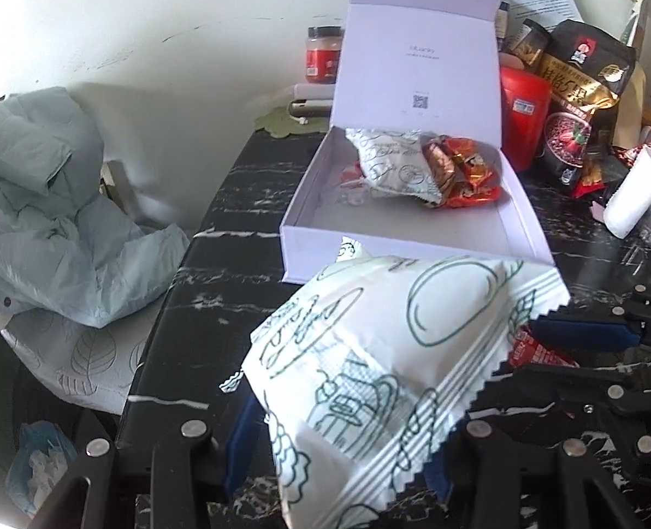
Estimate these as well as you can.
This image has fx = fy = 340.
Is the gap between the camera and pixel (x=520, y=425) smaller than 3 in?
nope
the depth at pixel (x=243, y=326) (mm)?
259 mm
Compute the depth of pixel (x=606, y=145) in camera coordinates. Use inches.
15.8 in
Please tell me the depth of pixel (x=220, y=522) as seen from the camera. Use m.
0.151 m
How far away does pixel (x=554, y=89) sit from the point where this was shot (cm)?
38.8 cm
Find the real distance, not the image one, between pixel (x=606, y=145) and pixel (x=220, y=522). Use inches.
27.8 in
